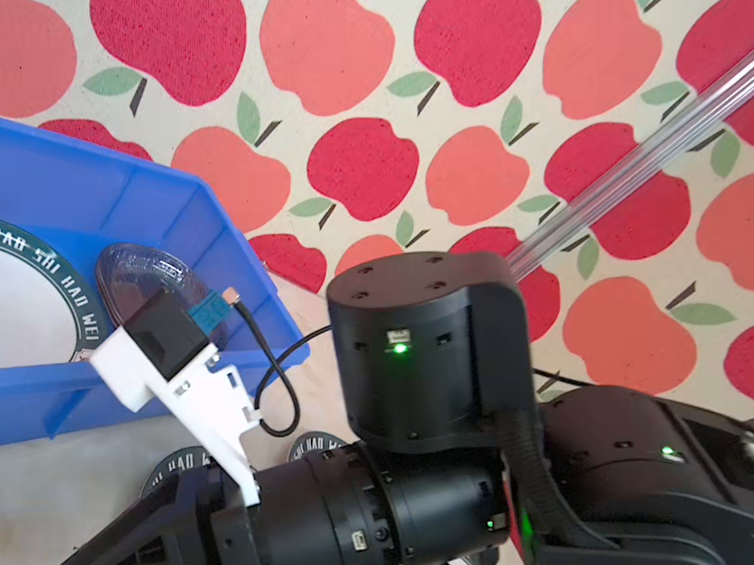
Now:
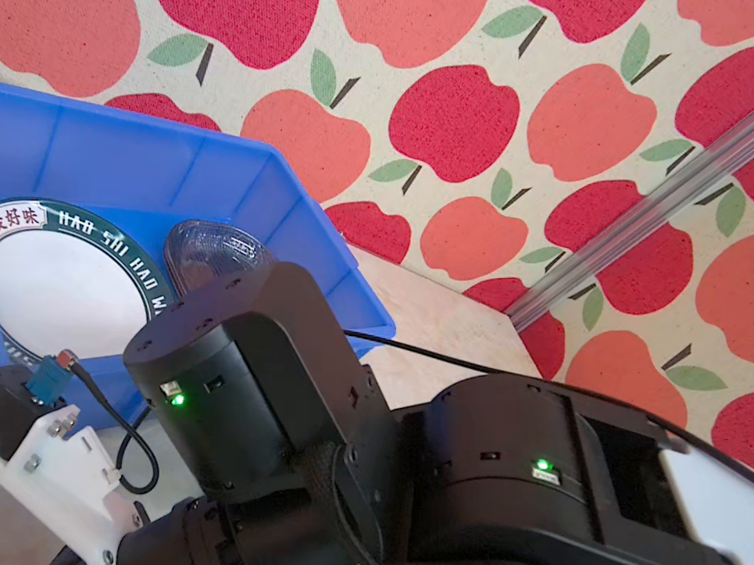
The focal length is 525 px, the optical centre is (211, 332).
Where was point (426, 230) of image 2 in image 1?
[340, 263]
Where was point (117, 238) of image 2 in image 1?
[49, 256]
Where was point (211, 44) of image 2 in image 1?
[144, 78]
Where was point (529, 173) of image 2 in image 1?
[427, 216]
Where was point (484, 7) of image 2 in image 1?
[389, 69]
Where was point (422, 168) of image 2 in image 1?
[336, 206]
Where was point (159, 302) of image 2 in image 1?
[89, 318]
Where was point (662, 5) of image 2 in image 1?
[531, 81]
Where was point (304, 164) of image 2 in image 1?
[230, 196]
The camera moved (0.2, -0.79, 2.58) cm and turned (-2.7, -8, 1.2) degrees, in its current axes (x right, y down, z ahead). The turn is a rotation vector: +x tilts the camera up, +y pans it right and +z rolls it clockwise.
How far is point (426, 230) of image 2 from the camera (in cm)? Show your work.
Same point in image 1: (340, 263)
Lens distortion: small
Corrected for the turn = (340, 263) rotated by (2.7, 8, -1.2) degrees = (421, 230)
Shift in x = 421 - 426 = -5 px, too small to triangulate
Depth ≈ 82.3 cm
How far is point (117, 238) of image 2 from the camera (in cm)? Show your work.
Same point in image 1: (49, 256)
Lens distortion: small
Corrected for the turn = (49, 256) rotated by (2.7, 8, -1.2) degrees = (124, 236)
Shift in x = 124 - 117 = 7 px, too small to triangulate
Depth ≈ 47.3 cm
